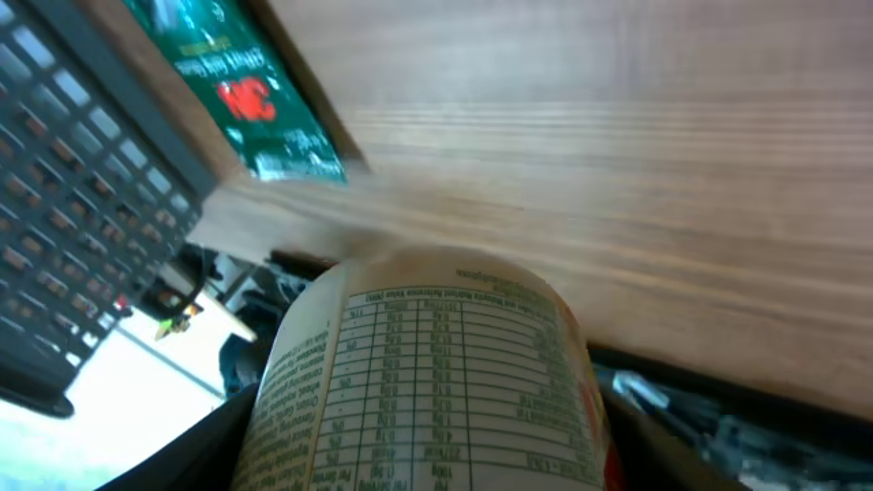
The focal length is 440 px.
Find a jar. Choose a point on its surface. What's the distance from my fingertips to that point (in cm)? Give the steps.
Where the fingertips would meet: at (431, 406), depth ≈ 9.5 cm
Jar: at (437, 382), depth ≈ 6.4 cm
Forward = object depth - fingertip depth = 6.4 - 9.5 = -3.1 cm
Right of the fingertips ≈ 0.1 cm
Down from the fingertips ≈ -1.5 cm
Straight-line distance = √(forward² + right² + down²) = √((-3.1)² + 0.1² + (-1.5)²) = 3.4 cm
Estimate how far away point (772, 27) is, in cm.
14.6
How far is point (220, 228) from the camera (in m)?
0.662
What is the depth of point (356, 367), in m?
0.067
